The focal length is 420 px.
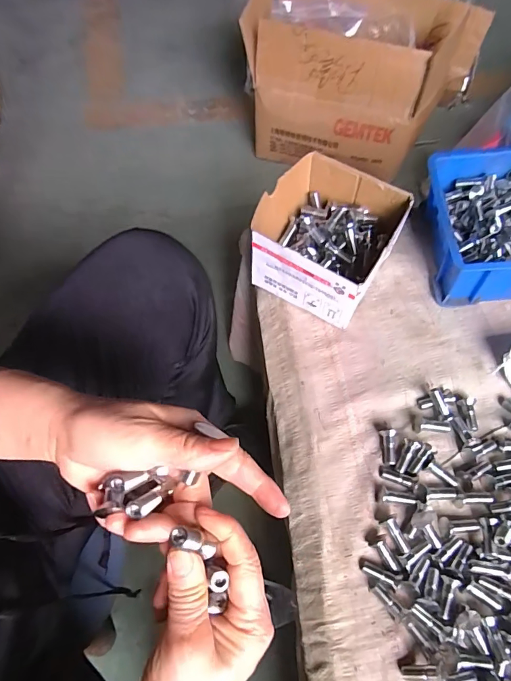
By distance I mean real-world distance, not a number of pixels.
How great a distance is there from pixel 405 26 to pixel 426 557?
1113 millimetres

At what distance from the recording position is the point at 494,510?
1.217ft

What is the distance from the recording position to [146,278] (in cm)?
39.6

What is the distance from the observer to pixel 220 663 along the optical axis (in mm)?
192

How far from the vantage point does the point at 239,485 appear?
0.792 feet

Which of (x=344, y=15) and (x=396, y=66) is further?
(x=344, y=15)

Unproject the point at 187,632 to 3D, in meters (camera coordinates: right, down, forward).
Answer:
(-0.035, 0.153, 0.197)

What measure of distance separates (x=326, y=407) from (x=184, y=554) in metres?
0.256

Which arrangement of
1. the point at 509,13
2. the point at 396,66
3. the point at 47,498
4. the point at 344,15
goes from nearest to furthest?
the point at 47,498 → the point at 396,66 → the point at 344,15 → the point at 509,13

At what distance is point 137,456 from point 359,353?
316mm

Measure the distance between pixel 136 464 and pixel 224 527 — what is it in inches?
2.35

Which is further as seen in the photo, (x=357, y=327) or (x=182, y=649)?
(x=357, y=327)

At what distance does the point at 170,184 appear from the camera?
1117mm

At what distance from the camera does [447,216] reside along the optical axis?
525mm

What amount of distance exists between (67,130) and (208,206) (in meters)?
0.486

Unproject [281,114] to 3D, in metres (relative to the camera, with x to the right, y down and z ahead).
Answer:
(0.066, -0.484, 1.035)

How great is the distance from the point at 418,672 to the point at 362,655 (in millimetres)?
46

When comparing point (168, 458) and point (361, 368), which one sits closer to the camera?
point (168, 458)

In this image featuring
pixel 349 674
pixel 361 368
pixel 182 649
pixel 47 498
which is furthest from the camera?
pixel 361 368

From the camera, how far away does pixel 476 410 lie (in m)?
0.437

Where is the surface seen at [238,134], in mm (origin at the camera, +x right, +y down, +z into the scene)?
(-35, -494, 1164)

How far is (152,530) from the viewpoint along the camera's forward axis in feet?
0.707

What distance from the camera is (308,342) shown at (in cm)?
48.2
